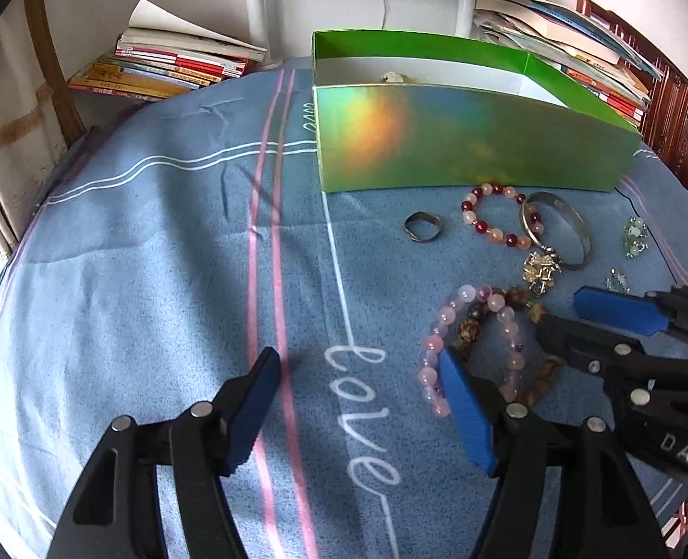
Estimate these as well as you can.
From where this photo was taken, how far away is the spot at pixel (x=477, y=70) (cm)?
26.7 cm or so.

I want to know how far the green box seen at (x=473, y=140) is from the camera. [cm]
15.2 cm from the camera.

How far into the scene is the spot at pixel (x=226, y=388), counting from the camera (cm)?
The depth is 8.7 cm.

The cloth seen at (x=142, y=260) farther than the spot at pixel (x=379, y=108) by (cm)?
2.7 cm farther.

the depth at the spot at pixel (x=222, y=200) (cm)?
About 18.8 cm.

